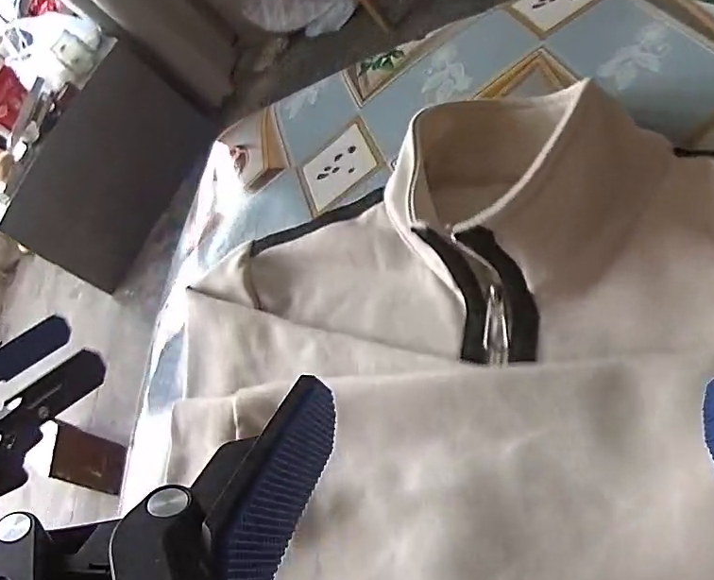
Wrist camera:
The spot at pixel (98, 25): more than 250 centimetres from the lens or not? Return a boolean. false
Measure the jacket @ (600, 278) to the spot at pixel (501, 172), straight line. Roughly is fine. 9 centimetres
